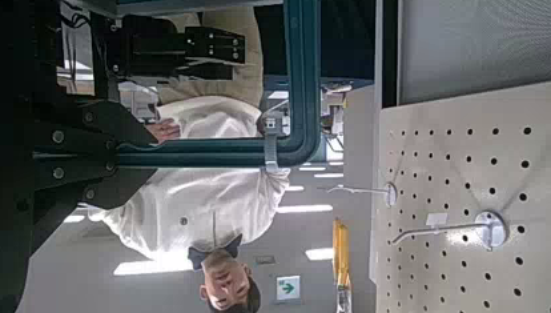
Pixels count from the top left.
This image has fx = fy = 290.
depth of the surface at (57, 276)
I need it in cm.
Approximately 286.7 cm.
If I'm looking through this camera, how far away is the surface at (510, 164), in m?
Approximately 0.259 m.
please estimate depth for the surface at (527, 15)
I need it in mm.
Approximately 272 mm.
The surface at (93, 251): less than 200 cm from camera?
Nope.
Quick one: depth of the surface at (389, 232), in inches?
Approximately 18.0 in.
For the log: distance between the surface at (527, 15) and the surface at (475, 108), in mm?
Approximately 93 mm.
